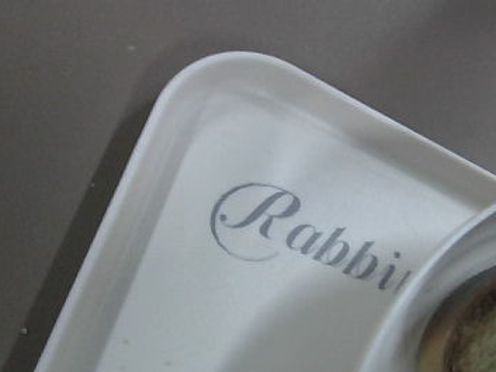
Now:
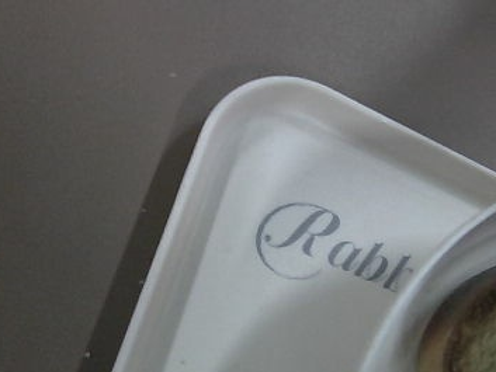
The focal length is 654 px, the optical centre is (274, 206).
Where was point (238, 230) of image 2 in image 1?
[192, 209]
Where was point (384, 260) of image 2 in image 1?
[345, 245]
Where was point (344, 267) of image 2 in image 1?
[303, 250]
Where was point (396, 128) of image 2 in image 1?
[364, 110]
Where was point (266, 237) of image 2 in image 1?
[221, 217]
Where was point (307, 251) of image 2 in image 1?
[264, 233]
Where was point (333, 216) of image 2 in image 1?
[294, 199]
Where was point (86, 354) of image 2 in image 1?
[23, 329]
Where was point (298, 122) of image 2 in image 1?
[261, 101]
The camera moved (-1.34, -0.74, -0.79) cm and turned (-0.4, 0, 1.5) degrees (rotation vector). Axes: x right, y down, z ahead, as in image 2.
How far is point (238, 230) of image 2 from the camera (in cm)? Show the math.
Same point in image 1: (192, 209)
Lens distortion: small
Without the rotation = (192, 209) rotated by (0.4, 0, -1.5) degrees = (192, 207)
Shift in x = 192 - 238 = -46 px
Pixels from centre = 192 - 274 = -82 px
Depth = (focal length * move right - pixels from centre * move ahead) / shift = (654 * (-1.34) - (-82) * (-0.79)) / (-46) = (-876.36 - 64.78) / (-46) = -941.14 / (-46) = 20.5 cm
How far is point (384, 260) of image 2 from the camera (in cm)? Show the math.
Same point in image 1: (345, 245)
Lens distortion: small
Without the rotation = (345, 245) rotated by (0.4, 0, -1.5) degrees = (346, 239)
Shift in x = 346 - 384 = -38 px
Pixels from centre = 346 - 274 = 72 px
Depth = (focal length * move right - pixels from centre * move ahead) / shift = (654 * (-1.34) - 72 * (-0.79)) / (-38) = (-876.36 - (-56.88)) / (-38) = -819.48 / (-38) = 21.6 cm
